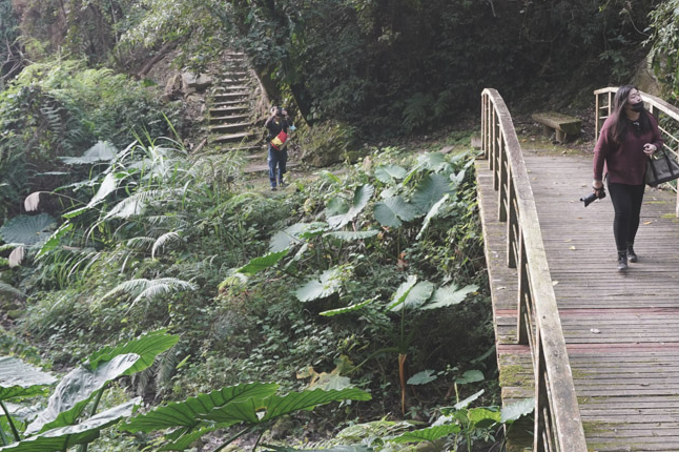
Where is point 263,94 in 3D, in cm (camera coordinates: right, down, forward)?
(-149, -268, 1605)

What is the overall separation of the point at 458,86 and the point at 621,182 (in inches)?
324

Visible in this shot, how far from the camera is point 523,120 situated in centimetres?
1245

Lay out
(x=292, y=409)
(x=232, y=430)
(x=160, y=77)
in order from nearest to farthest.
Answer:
1. (x=292, y=409)
2. (x=232, y=430)
3. (x=160, y=77)

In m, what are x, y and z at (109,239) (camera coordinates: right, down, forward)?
(-3.20, 0.17, 11.67)

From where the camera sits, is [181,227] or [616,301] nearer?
[616,301]

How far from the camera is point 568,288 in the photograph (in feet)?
18.8

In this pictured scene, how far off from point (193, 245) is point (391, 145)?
4.20m

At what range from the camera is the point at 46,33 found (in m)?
19.2

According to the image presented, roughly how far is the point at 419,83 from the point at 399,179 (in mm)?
4745

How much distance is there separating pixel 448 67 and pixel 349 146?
88.0 inches

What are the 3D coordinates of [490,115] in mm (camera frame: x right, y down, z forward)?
(1857, -1366, 9403)

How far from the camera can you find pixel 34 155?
13998 mm

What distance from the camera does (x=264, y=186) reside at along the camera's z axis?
515 inches

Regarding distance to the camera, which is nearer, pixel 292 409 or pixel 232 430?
pixel 292 409

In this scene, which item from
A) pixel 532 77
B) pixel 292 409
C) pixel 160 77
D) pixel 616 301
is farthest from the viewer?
pixel 160 77

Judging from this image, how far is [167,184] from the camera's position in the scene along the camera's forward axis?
37.3 feet

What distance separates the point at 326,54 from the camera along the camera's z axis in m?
14.2

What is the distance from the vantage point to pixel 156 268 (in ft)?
33.5

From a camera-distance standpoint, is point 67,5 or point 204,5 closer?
point 204,5

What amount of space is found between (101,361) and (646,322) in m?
3.39

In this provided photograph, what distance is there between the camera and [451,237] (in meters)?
8.57

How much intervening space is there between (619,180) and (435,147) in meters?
6.98
